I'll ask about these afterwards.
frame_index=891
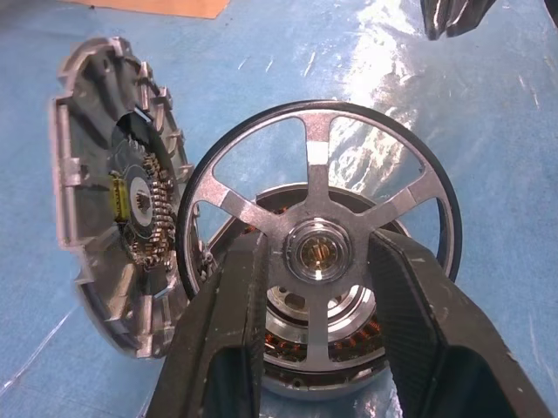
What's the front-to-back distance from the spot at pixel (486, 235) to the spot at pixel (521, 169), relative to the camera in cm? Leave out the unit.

2.7

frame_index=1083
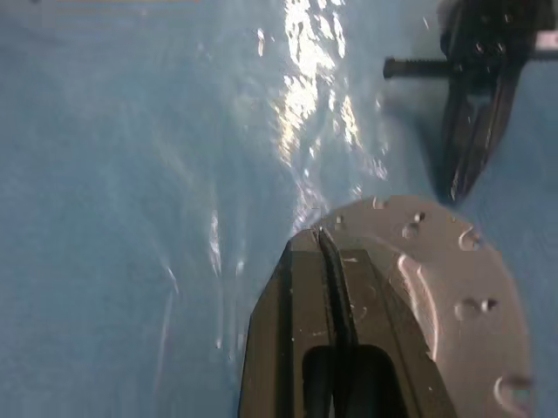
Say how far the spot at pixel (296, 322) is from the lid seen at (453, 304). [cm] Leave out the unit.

5.0

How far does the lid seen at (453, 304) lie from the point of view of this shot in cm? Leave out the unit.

8.9

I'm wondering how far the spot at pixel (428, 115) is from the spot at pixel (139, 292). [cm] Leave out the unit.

18.9

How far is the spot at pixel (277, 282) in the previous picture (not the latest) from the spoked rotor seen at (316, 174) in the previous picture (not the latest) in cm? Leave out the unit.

3.2

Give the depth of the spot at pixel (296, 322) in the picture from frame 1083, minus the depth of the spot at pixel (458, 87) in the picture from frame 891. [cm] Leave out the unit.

-19.6

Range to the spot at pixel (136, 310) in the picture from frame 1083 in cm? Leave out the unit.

15.9

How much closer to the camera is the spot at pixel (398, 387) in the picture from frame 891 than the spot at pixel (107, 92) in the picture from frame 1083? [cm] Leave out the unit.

14.9

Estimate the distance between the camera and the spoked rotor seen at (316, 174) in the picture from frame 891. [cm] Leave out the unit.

9.4

